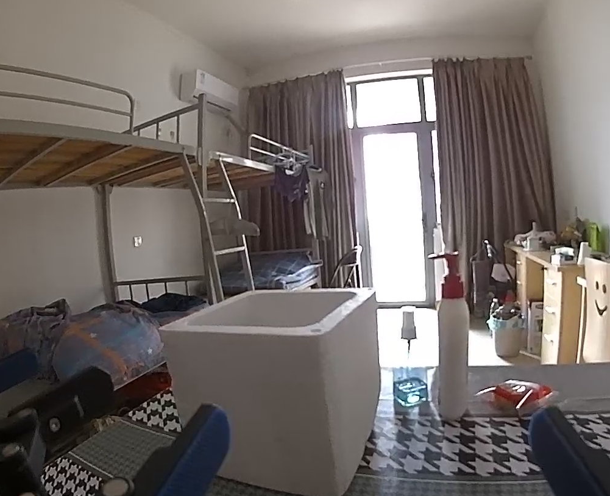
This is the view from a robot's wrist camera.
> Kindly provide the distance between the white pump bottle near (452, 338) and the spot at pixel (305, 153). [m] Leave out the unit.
3.9
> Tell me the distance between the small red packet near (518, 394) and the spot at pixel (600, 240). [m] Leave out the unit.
2.4
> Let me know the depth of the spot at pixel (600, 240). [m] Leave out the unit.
2.0
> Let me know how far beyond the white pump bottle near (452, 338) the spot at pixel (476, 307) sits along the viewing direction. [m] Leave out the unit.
2.8
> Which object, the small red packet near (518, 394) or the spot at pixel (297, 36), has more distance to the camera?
spot at pixel (297, 36)
